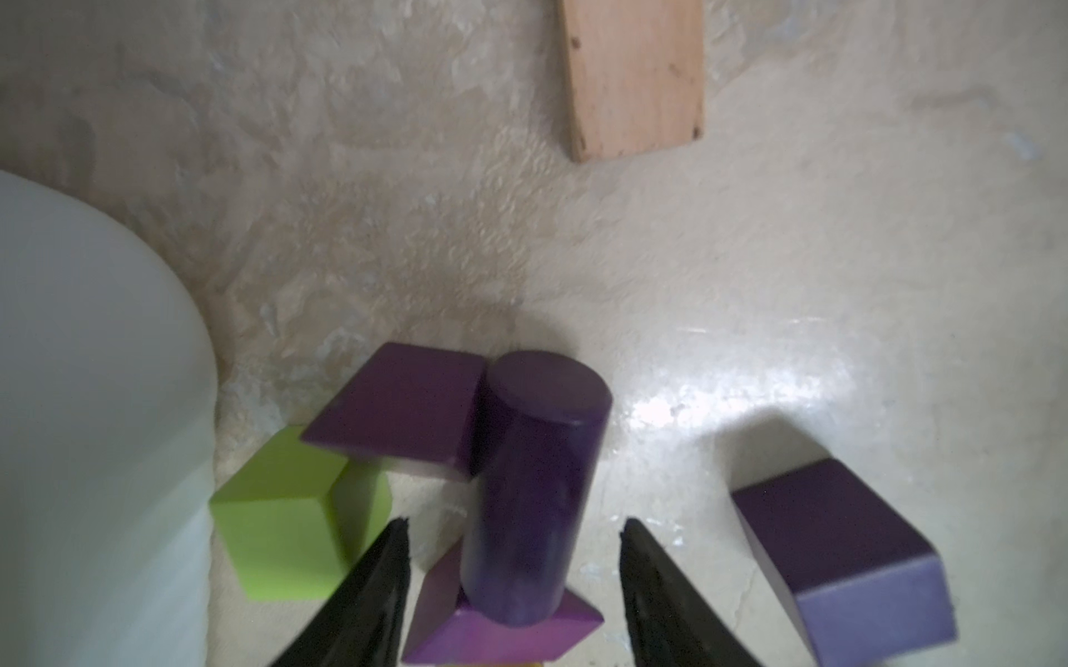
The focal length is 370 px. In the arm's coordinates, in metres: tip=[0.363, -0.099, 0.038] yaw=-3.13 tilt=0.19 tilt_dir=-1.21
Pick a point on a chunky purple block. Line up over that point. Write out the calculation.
Chunky purple block: at (837, 549)
Where the gripper would land: (517, 534)
Offset right in the image ≈ 0.076 m
Offset up in the image ≈ 0.002 m
Image right, in the arm's axes = (cos(yaw), sin(yaw)) = (cos(-3.13), sin(-3.13)) = (-1.000, -0.012)
Image up, in the arm's axes = (-sin(yaw), cos(yaw)) = (0.012, -1.000)
Move = offset right * image right + offset up * image up = 0.076 * (-1.000, -0.012) + 0.002 * (0.012, -1.000) = (-0.076, -0.003) m
New position = tip + move = (0.363, -0.099) + (-0.076, -0.003) = (0.287, -0.102) m
Length of the move = sqrt((-0.076)^2 + (-0.003)^2) = 0.076 m
Lined up already (within 0.02 m)? 0.076 >= 0.02, so no
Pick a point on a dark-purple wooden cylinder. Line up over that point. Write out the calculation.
Dark-purple wooden cylinder: at (532, 491)
Where the gripper would land: (517, 534)
Offset right in the image ≈ 0.003 m
Offset up in the image ≈ 0.019 m
Image right, in the arm's axes = (cos(yaw), sin(yaw)) = (cos(-3.13), sin(-3.13)) = (-1.000, -0.012)
Image up, in the arm's axes = (-sin(yaw), cos(yaw)) = (0.012, -1.000)
Move = offset right * image right + offset up * image up = 0.003 * (-1.000, -0.012) + 0.019 * (0.012, -1.000) = (-0.003, -0.019) m
New position = tip + move = (0.363, -0.099) + (-0.003, -0.019) = (0.360, -0.118) m
Length of the move = sqrt((-0.003)^2 + (-0.019)^2) = 0.019 m
Lined up already (within 0.02 m)? 0.019 < 0.02, so yes
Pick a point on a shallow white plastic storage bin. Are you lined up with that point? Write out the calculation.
Shallow white plastic storage bin: at (87, 404)
Where the gripper would land: (517, 534)
Offset right in the image ≈ -0.078 m
Offset up in the image ≈ 0.042 m
Image right, in the arm's axes = (cos(yaw), sin(yaw)) = (cos(-3.13), sin(-3.13)) = (-1.000, -0.012)
Image up, in the arm's axes = (-sin(yaw), cos(yaw)) = (0.012, -1.000)
Move = offset right * image right + offset up * image up = -0.078 * (-1.000, -0.012) + 0.042 * (0.012, -1.000) = (0.079, -0.041) m
New position = tip + move = (0.363, -0.099) + (0.079, -0.041) = (0.442, -0.140) m
Length of the move = sqrt(0.079^2 + (-0.041)^2) = 0.089 m
Lined up (within 0.02 m)? 0.089 >= 0.02, so no
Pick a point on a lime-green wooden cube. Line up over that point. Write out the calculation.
Lime-green wooden cube: at (277, 532)
Where the gripper would land: (517, 534)
Offset right in the image ≈ -0.056 m
Offset up in the image ≈ 0.006 m
Image right, in the arm's axes = (cos(yaw), sin(yaw)) = (cos(-3.13), sin(-3.13)) = (-1.000, -0.012)
Image up, in the arm's axes = (-sin(yaw), cos(yaw)) = (0.012, -1.000)
Move = offset right * image right + offset up * image up = -0.056 * (-1.000, -0.012) + 0.006 * (0.012, -1.000) = (0.056, -0.005) m
New position = tip + move = (0.363, -0.099) + (0.056, -0.005) = (0.419, -0.104) m
Length of the move = sqrt(0.056^2 + (-0.005)^2) = 0.056 m
Lined up already (within 0.02 m)? 0.056 >= 0.02, so no
